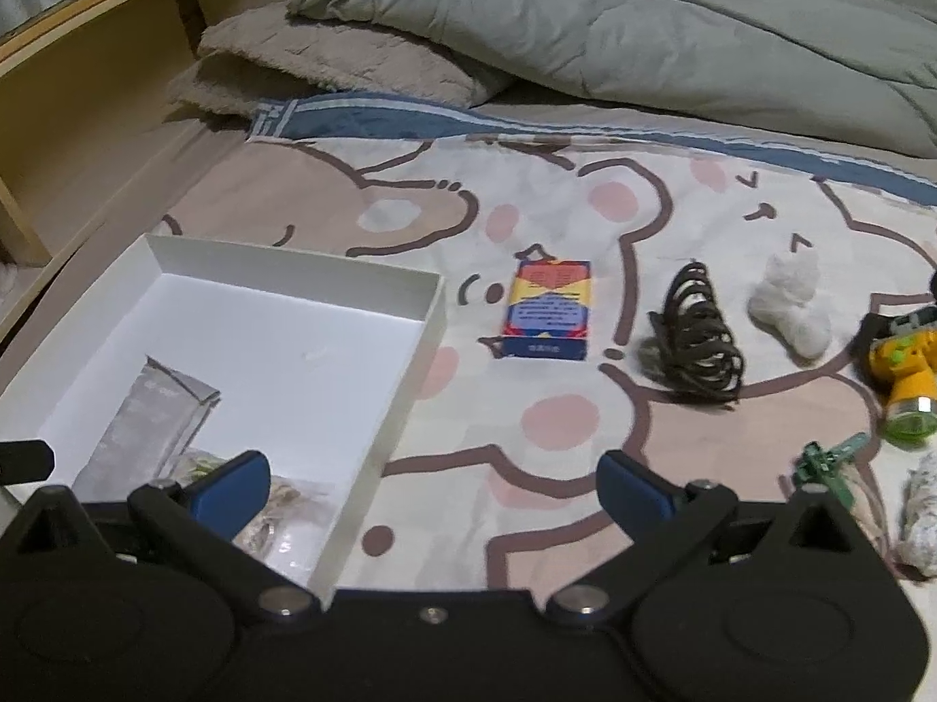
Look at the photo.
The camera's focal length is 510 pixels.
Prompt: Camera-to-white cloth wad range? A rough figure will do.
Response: 30 cm

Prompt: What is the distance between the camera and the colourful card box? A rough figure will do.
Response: 35 cm

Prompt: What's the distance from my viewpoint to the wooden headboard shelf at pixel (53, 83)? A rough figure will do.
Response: 63 cm

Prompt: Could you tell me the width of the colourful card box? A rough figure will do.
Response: 6 cm

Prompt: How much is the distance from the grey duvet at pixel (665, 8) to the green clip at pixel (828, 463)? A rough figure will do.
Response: 62 cm

